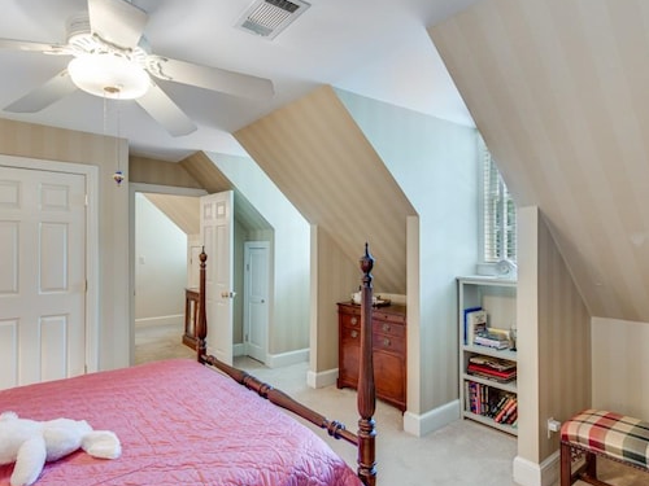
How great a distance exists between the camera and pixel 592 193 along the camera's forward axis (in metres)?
1.99

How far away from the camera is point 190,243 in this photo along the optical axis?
6.24 meters

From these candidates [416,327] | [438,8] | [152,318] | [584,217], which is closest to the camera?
[438,8]

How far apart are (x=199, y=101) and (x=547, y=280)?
254 centimetres

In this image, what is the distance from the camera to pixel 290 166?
349cm

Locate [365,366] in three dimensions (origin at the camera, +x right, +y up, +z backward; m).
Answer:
(0.16, -0.48, -1.59)

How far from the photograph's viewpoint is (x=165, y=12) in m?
1.78

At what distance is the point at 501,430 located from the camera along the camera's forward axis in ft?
10.1

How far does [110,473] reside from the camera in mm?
1300

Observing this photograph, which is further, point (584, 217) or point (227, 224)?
point (227, 224)

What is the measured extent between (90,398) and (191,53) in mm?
1776

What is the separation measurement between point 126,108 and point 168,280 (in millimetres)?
4925

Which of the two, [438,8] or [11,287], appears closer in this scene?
[438,8]

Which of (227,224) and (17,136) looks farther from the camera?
(227,224)

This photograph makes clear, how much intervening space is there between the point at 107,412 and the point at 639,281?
282cm

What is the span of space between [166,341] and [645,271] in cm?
594

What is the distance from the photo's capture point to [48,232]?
11.2 feet

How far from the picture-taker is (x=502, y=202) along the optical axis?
11.2ft

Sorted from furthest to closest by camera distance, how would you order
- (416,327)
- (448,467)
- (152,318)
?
1. (152,318)
2. (416,327)
3. (448,467)

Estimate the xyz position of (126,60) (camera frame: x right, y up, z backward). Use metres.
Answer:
(-0.79, 0.73, -1.67)

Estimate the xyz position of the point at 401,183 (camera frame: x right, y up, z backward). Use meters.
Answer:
(0.56, 0.43, -2.92)

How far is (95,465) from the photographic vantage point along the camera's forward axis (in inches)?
53.1

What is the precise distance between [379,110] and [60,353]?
320 centimetres
